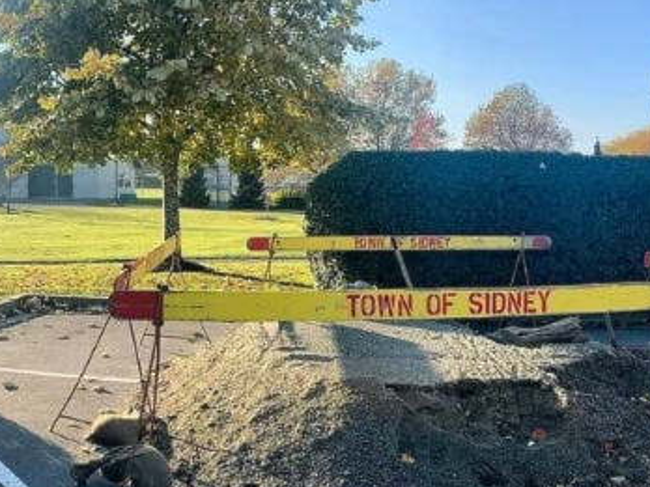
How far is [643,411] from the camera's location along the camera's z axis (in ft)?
22.5

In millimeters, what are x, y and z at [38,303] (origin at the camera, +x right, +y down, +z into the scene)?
(-4130, 845, 12281)

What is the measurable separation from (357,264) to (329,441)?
8.43 meters

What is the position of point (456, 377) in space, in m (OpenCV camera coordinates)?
(0.88, 0.92, 6.10)

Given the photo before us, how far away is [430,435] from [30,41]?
1307 centimetres

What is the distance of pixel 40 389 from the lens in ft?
24.2

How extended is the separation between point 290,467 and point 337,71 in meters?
13.3

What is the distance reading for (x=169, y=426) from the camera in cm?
594

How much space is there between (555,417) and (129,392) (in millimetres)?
3416

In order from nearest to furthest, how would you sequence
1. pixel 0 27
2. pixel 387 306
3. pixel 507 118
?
pixel 387 306
pixel 0 27
pixel 507 118

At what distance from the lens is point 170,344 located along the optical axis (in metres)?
9.57

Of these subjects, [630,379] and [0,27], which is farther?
[0,27]

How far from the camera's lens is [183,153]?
17.8 metres

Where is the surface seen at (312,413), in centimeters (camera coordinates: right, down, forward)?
(-8, 106, 549)

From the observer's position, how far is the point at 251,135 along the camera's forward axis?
17052 mm

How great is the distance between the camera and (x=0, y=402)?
684cm

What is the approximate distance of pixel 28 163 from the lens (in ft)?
54.6

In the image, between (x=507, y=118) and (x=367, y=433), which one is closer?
(x=367, y=433)

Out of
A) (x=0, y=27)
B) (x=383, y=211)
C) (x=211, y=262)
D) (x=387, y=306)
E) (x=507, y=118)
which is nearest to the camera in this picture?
(x=387, y=306)

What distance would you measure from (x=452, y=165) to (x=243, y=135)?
491 centimetres

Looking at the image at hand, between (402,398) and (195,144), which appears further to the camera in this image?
(195,144)

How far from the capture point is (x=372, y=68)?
71.0 m

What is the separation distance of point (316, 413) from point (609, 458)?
2.01 metres
